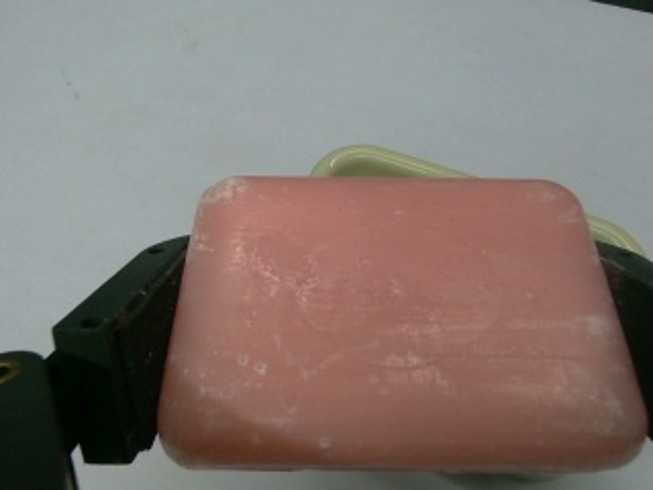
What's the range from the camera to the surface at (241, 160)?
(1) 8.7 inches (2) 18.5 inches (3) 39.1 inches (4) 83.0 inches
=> 1
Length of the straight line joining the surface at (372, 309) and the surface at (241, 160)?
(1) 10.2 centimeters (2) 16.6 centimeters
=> 2
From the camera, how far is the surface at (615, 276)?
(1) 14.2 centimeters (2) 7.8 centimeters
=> 2
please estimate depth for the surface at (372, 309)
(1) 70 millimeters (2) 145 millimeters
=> 1
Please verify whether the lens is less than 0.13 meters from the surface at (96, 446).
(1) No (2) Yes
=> 2
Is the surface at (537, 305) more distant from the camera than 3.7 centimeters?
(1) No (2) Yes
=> 2
